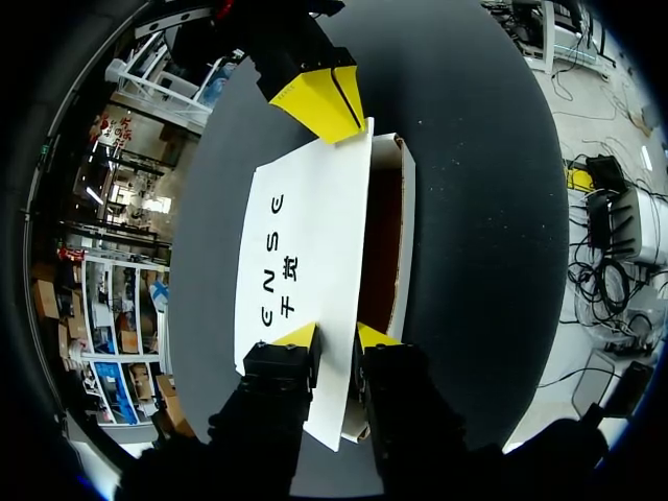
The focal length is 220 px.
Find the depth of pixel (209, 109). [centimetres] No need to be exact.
218 centimetres
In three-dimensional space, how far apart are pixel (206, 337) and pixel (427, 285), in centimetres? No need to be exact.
34 centimetres
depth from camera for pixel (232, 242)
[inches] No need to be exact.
11 inches
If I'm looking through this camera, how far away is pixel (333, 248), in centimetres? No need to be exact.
11 centimetres
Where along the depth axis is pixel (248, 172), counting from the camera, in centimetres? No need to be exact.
27 centimetres
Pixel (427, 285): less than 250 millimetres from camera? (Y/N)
Y
